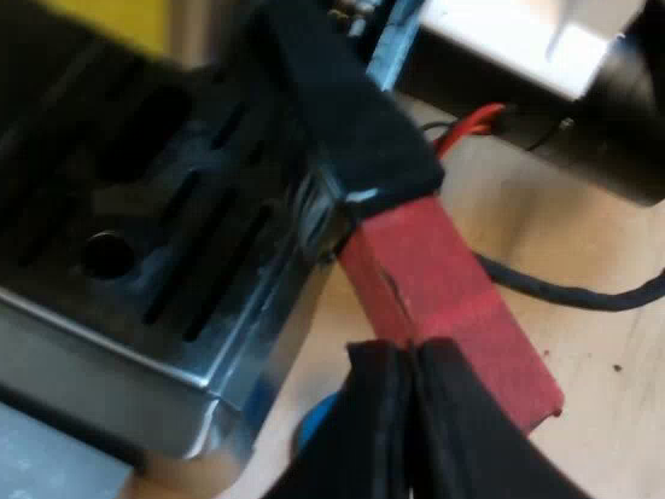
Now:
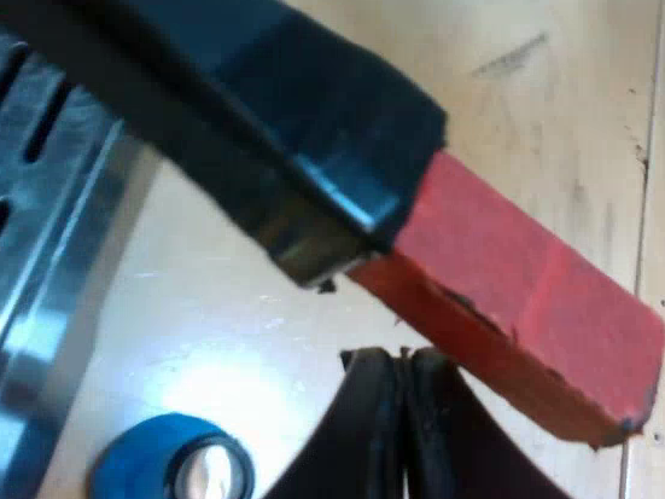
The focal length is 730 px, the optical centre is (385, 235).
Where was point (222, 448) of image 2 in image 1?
hidden
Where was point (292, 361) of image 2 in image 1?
hidden
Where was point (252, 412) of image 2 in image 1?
hidden
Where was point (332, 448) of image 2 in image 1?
on the gripper
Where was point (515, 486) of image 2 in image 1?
on the gripper
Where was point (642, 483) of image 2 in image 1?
out of view
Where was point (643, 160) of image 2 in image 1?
out of view
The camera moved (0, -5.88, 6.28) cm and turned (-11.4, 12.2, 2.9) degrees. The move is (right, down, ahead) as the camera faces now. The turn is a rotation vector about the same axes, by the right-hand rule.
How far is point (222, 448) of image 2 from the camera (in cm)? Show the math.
Match in image 1: hidden, so can't triangulate
Depth ≈ 20.3 cm
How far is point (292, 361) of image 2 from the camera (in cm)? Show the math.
Match in image 1: hidden, so can't triangulate
Depth ≈ 28.7 cm
